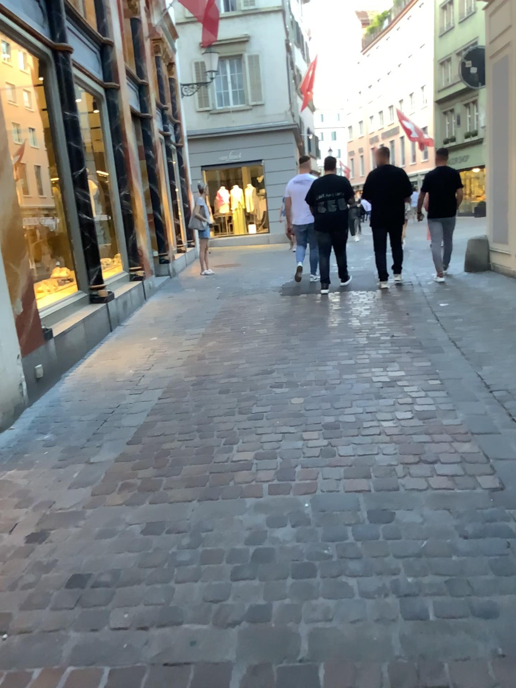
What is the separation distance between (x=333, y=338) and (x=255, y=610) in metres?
3.37

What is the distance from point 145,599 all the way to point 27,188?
355 centimetres

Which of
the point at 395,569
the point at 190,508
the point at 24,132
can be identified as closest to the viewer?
the point at 395,569

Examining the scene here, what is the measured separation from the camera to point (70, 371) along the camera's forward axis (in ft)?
16.2

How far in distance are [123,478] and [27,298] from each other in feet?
6.30

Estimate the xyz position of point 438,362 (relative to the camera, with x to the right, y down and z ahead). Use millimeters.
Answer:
(1306, 190, 4098)

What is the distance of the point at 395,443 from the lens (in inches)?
114

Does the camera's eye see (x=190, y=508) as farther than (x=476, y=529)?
Yes

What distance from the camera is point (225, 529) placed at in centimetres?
227

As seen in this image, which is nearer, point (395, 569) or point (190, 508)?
point (395, 569)

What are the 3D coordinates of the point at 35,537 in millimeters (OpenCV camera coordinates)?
(-931, 844, 2387)

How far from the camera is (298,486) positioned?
8.37 feet

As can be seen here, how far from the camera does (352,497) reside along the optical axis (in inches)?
95.0

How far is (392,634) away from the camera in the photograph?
1.65 metres

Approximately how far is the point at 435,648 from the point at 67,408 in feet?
9.93

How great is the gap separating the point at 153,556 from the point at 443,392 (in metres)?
2.13

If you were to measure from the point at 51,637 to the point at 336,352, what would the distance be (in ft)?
10.5

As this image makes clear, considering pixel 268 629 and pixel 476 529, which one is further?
pixel 476 529

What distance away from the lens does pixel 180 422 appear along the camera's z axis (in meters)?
3.50

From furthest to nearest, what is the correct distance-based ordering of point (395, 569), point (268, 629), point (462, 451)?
point (462, 451) → point (395, 569) → point (268, 629)

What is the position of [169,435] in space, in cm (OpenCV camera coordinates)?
(-51, 58, 331)

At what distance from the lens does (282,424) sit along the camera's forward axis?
3279 mm

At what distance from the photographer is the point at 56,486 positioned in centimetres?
283
